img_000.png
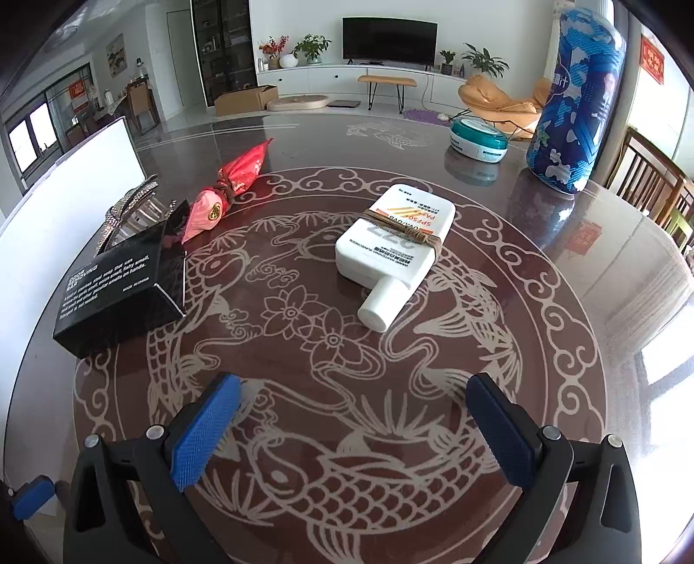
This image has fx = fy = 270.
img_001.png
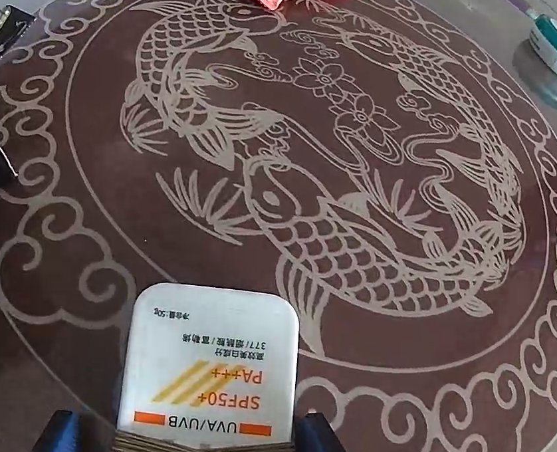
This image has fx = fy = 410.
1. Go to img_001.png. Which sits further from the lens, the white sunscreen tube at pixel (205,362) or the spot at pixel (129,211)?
the spot at pixel (129,211)
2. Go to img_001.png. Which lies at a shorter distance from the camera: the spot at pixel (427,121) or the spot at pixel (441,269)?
the spot at pixel (441,269)
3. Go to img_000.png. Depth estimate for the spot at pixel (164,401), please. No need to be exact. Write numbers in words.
one hundred five millimetres
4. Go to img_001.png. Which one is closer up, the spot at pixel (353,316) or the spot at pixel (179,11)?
the spot at pixel (353,316)
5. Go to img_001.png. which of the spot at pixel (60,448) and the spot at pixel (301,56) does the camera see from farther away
the spot at pixel (301,56)
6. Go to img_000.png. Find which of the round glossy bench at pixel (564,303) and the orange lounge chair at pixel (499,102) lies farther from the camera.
the orange lounge chair
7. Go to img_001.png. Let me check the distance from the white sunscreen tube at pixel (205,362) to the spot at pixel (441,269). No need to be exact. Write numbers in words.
one hundred six millimetres
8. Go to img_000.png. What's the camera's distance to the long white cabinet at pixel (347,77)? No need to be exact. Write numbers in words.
one thousand eight hundred ninety-eight millimetres
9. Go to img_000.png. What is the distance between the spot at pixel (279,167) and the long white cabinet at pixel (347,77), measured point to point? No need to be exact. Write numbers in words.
two thousand five hundred seventy-five millimetres
